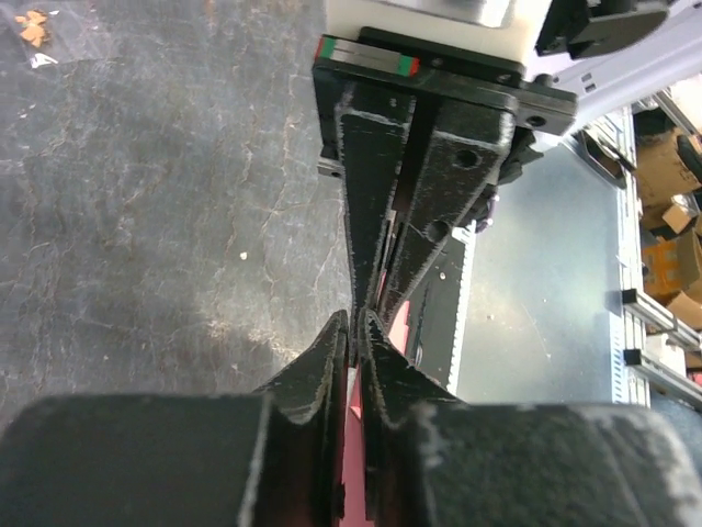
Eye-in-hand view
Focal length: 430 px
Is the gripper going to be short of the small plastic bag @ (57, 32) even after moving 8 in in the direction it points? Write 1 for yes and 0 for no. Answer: 1
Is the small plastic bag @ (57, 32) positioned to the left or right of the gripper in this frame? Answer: It's left for the small plastic bag @ (57, 32).
